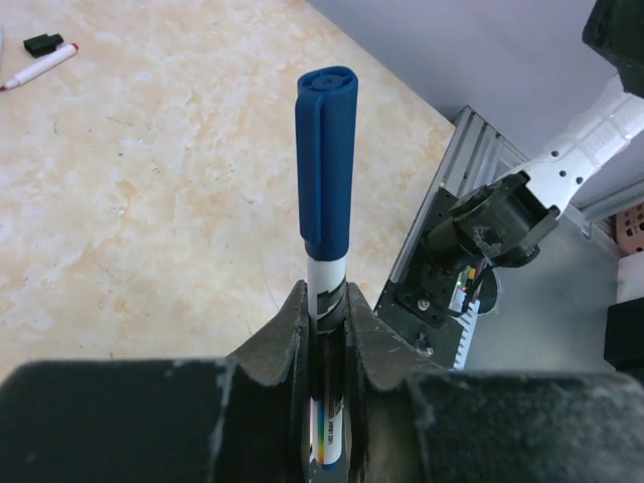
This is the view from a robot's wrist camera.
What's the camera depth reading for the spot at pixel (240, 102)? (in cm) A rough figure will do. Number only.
47
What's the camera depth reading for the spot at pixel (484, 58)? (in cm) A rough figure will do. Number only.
61
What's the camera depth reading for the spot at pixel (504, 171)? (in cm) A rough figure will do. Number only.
65
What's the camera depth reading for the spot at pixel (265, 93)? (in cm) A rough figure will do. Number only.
49
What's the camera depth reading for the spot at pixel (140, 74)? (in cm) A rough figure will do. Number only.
42
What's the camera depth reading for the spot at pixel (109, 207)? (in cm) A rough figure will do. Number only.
36
